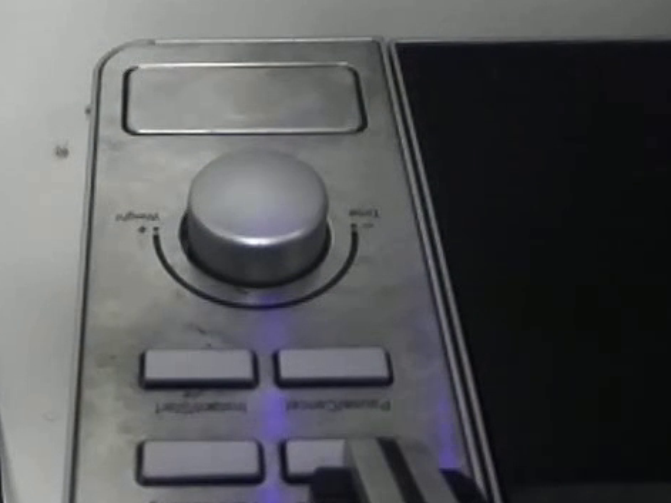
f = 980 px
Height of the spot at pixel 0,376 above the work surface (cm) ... 0.0
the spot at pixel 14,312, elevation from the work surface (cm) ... 0.0
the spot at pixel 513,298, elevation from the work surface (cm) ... 10.6
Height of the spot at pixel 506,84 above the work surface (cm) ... 3.4
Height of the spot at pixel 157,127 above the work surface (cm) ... 5.1
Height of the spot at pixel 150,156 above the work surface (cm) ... 6.2
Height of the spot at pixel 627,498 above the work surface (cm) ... 15.5
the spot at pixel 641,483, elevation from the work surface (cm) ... 15.2
